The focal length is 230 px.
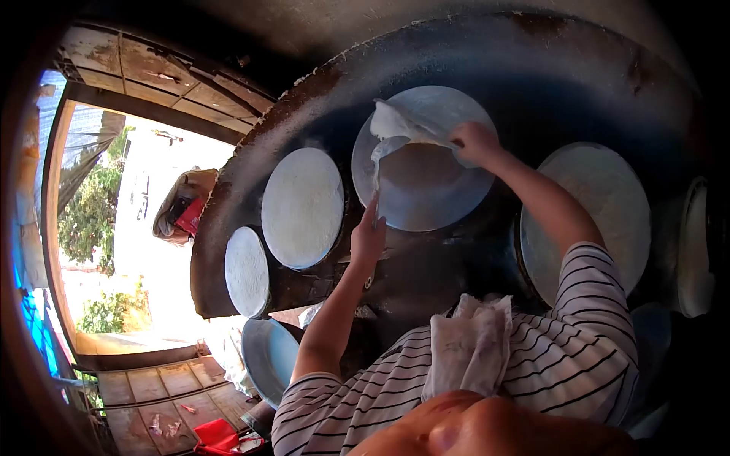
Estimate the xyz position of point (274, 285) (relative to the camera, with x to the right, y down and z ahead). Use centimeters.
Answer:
(-34.2, 23.2, 77.2)

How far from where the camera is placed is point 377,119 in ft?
1.90

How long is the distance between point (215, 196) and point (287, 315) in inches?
56.98

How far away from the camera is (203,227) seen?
35.30 inches

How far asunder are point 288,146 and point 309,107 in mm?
219

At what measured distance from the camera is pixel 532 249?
39.0 centimetres

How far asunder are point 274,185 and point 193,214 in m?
1.36

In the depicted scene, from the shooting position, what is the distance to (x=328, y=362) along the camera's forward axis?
353 millimetres

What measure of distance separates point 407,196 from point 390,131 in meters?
0.17

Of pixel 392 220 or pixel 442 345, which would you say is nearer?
pixel 442 345

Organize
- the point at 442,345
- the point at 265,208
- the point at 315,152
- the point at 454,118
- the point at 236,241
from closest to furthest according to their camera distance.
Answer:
the point at 442,345 < the point at 454,118 < the point at 315,152 < the point at 265,208 < the point at 236,241

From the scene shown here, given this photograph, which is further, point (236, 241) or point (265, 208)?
point (236, 241)

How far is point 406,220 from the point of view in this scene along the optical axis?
1.748 feet

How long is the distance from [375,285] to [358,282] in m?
1.05

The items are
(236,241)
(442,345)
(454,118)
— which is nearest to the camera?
(442,345)

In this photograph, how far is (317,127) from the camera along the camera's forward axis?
2.603 ft

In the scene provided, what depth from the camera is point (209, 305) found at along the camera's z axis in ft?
3.46

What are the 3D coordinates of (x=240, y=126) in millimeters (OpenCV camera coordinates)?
(-973, -710, 1469)

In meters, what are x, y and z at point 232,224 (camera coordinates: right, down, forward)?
(-0.713, 0.020, 1.069)

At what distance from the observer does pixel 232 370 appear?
6.437 feet

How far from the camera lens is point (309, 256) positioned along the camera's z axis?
2.124 ft

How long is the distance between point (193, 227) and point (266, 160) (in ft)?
4.10

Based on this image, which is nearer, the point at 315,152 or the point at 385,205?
the point at 385,205
